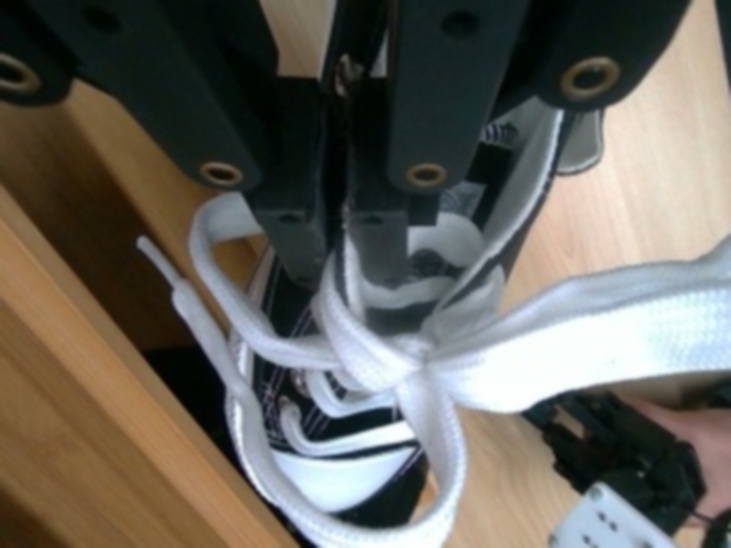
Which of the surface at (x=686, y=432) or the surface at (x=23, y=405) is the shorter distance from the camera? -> The surface at (x=23, y=405)
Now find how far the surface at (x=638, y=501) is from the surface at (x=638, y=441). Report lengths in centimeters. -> Approx. 3.5 centimetres
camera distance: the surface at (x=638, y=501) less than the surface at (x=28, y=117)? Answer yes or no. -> Yes
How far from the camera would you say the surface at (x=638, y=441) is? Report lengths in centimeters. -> Approx. 29.8 centimetres
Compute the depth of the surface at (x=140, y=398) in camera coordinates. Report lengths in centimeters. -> Approx. 18.5 centimetres
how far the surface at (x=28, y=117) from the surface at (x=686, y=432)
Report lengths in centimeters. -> Approx. 47.8 centimetres
